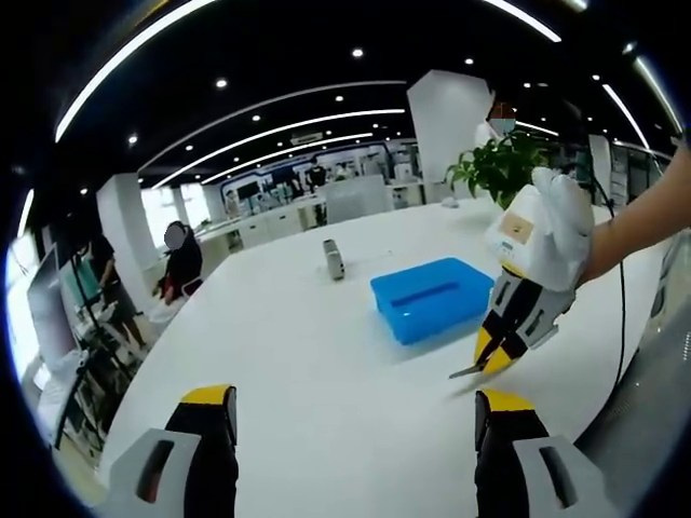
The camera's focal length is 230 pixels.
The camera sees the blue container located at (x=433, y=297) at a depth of 38.2 cm.
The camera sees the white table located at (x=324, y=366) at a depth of 29.2 cm.
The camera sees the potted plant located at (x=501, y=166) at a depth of 51.8 cm.
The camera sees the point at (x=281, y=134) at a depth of 418.6 cm.
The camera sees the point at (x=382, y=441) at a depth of 18.1 cm.
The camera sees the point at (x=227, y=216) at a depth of 459.4 cm.
